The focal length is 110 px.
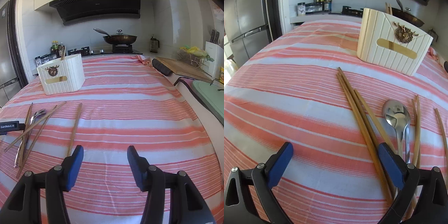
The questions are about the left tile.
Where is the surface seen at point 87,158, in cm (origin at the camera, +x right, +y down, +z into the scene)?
(-4.1, 7.9, 16.6)

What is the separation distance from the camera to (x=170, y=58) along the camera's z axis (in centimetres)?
72.5

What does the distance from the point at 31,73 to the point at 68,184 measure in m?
1.10

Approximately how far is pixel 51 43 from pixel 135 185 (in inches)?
60.58

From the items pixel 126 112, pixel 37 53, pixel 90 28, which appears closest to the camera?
pixel 126 112

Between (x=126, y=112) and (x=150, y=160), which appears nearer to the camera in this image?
(x=150, y=160)

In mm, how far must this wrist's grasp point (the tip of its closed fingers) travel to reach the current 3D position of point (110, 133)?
83

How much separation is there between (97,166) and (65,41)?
149.4 cm

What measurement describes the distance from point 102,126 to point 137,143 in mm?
82

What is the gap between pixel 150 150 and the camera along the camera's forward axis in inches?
6.80

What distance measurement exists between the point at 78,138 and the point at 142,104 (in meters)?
0.19

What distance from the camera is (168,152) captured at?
164 millimetres

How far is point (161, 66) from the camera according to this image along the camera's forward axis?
46.3 centimetres

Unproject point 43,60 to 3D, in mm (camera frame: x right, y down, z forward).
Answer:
(-670, -537, 802)

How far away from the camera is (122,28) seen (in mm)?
976

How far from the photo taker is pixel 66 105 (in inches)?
11.85

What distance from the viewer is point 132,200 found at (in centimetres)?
10.6

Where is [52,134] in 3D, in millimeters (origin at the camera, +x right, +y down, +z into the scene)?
(-134, 49, 208)

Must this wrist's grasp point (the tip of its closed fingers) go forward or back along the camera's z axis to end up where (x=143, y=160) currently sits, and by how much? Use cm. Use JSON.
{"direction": "back", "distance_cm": 4.3}

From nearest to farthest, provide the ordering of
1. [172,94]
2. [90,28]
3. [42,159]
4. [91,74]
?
[42,159]
[172,94]
[91,74]
[90,28]

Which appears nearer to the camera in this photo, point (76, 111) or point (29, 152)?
point (29, 152)

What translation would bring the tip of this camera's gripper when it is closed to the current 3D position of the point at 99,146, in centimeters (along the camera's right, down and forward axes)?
(-1.5, 1.8, 5.9)

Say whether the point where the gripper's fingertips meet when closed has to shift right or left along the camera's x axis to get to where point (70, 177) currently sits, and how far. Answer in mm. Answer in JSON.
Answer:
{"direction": "left", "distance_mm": 23}

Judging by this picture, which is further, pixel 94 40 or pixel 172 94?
pixel 94 40

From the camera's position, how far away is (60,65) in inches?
11.87

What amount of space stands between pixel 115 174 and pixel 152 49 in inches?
50.11

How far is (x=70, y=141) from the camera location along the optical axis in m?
0.20
